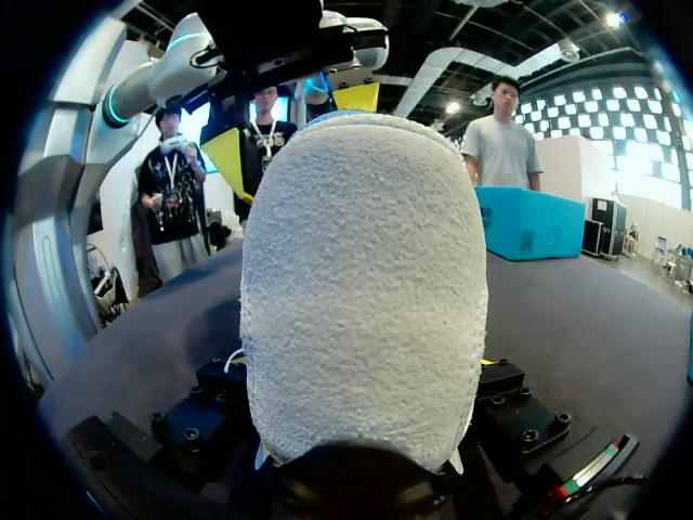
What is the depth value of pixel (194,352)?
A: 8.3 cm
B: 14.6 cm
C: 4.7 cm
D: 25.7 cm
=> B
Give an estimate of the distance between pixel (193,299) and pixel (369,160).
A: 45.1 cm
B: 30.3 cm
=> B
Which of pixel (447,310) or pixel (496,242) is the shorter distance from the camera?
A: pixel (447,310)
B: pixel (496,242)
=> A
